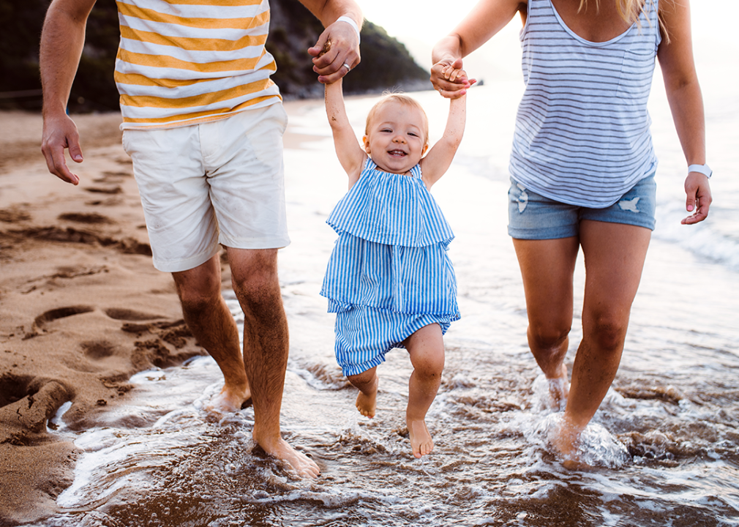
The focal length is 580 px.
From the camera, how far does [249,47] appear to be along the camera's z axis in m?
2.19

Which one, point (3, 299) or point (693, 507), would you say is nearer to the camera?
point (693, 507)

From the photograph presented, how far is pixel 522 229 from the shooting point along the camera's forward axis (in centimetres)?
252

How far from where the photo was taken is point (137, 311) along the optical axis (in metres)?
3.64

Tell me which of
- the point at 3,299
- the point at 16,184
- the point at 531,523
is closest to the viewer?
the point at 531,523

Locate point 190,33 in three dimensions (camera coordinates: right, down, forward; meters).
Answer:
(-0.65, -0.83, 2.11)

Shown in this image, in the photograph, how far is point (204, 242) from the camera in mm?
2473

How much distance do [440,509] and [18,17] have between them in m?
32.6

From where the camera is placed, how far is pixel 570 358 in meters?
3.35

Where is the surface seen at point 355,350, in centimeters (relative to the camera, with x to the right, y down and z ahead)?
(-6, 34, 226)

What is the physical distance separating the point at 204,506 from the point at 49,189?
5.36m

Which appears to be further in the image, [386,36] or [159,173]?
[386,36]

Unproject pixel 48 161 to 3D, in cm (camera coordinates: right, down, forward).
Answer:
(-119, -38, 216)

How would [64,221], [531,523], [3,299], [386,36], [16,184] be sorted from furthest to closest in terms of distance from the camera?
[386,36]
[16,184]
[64,221]
[3,299]
[531,523]

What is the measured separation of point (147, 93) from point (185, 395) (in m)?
1.46

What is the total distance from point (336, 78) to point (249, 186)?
518 mm

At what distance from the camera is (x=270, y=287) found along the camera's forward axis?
2.27m

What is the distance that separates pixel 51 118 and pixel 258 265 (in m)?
0.95

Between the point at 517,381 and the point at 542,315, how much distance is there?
0.62 metres

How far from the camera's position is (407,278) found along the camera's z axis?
2.21 metres

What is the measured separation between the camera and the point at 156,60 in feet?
7.00

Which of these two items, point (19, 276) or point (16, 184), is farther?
point (16, 184)

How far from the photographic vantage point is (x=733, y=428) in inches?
104
